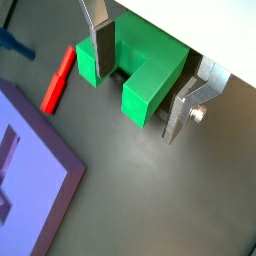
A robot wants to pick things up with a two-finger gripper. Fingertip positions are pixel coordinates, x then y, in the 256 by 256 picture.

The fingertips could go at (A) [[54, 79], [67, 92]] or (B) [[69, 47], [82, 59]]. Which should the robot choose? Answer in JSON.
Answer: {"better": "A", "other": "off_balance"}

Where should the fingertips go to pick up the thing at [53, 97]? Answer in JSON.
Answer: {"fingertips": [[57, 67], [68, 97]]}

